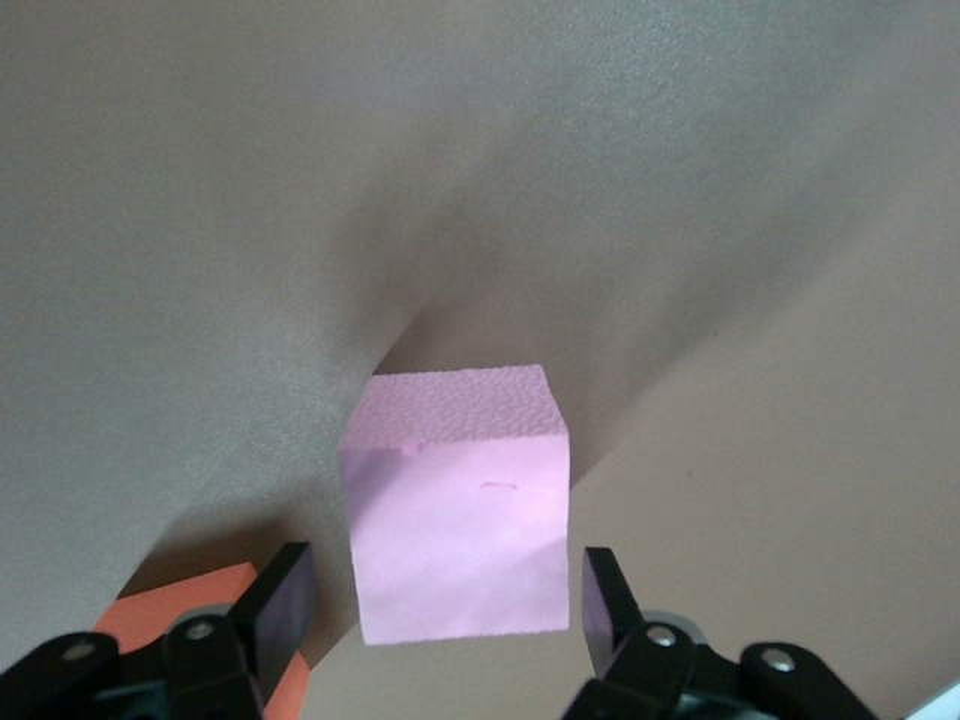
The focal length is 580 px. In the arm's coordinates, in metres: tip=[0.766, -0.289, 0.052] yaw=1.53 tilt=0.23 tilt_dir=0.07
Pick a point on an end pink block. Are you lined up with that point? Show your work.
End pink block: at (455, 458)
Spot straight below the gripper: (448, 586)
Gap right in the image ≈ 0.004 m
Gap up in the image ≈ 0.041 m
Image right, in the arm's axes = (cos(yaw), sin(yaw)) = (cos(1.53), sin(1.53)) = (0.041, 0.999)
Image up, in the arm's axes = (-sin(yaw), cos(yaw)) = (-0.999, 0.041)
Move = gap right × image right + gap up × image up = 0.004 × (0.041, 0.999) + 0.041 × (-0.999, 0.041) = (-0.041, 0.006) m
Goal = tip + move = (0.766, -0.289) + (-0.041, 0.006) = (0.725, -0.283) m
Distance to move = √((-0.041)² + 0.006²) = 0.041 m
Lined up (within 0.02 m)? 0.041 ≥ 0.02, so no
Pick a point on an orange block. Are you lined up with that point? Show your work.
Orange block: at (138, 618)
Spot straight below the gripper: (448, 586)
Gap right in the image ≈ -0.115 m
Gap up in the image ≈ -0.039 m
Image right, in the arm's axes = (cos(yaw), sin(yaw)) = (cos(1.53), sin(1.53)) = (0.041, 0.999)
Image up, in the arm's axes = (-sin(yaw), cos(yaw)) = (-0.999, 0.041)
Move = gap right × image right + gap up × image up = -0.115 × (0.041, 0.999) + (-0.039) × (-0.999, 0.041) = (0.034, -0.116) m
Goal = tip + move = (0.766, -0.289) + (0.034, -0.116) = (0.800, -0.405) m
Distance to move = √(0.034² + (-0.116)²) = 0.121 m
Lined up (within 0.02 m)? 0.121 ≥ 0.02, so no
